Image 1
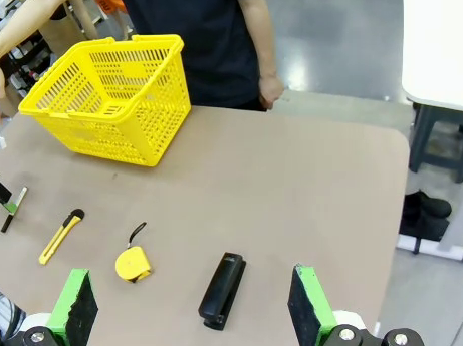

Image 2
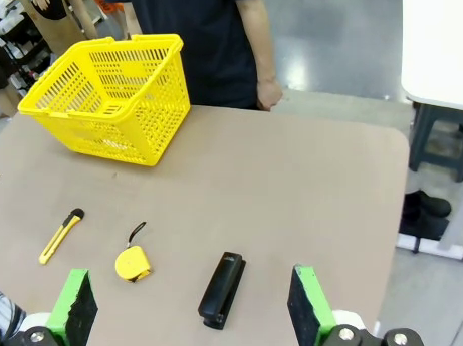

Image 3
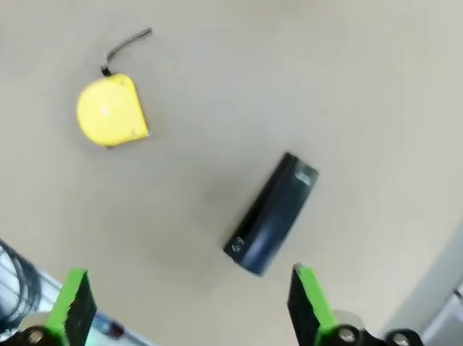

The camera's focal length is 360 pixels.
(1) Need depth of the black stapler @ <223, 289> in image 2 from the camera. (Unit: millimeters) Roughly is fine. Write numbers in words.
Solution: five hundred nineteen millimetres
